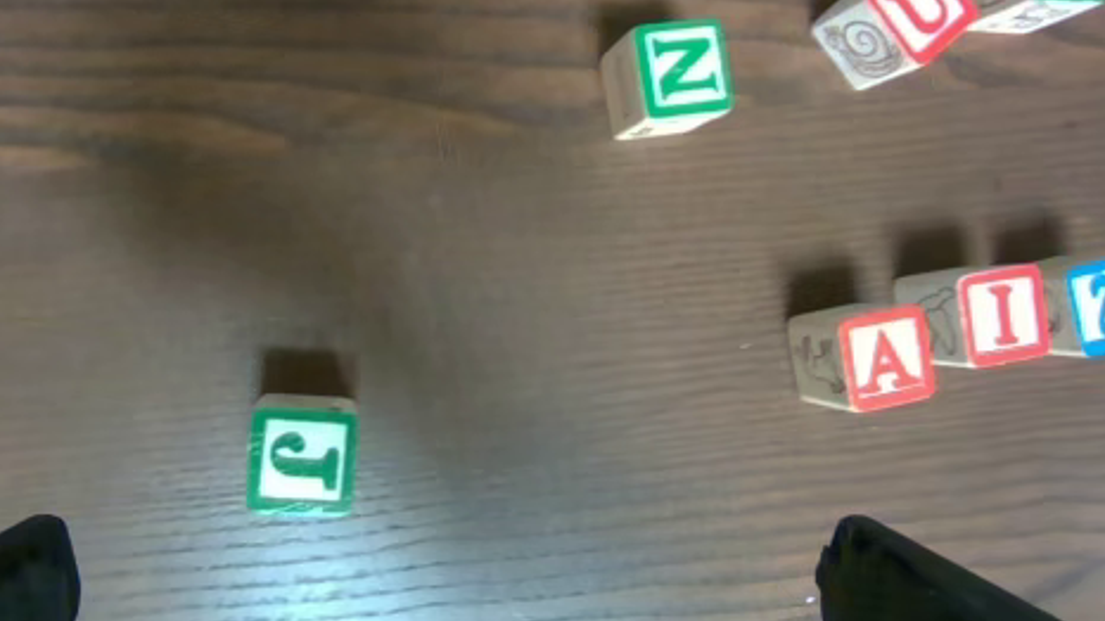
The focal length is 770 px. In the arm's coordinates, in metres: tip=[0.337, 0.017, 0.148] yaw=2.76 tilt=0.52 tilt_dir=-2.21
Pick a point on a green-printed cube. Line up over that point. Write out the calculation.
Green-printed cube: pixel (302, 468)
Where the gripper would land: (369, 418)
Error right in the picture ~ -0.021 m
Error up in the picture ~ -0.010 m
Picture right, in the arm's axes = (cos(yaw), sin(yaw)) = (cos(2.76), sin(2.76)) = (-0.928, 0.372)
Picture up, in the arm's axes = (-sin(yaw), cos(yaw)) = (-0.372, -0.928)
Move = error right * picture right + error up * picture up = -0.021 * (-0.928, 0.372) + (-0.010) * (-0.372, -0.928) = (0.023, 0.001) m
Target = tip + move = (0.337, 0.017) + (0.023, 0.001) = (0.360, 0.018) m
Length of the move = sqrt(0.023**2 + 0.001**2) = 0.023 m
Lined up to begin with (within 0.02 m)? 0.023 >= 0.02, so no
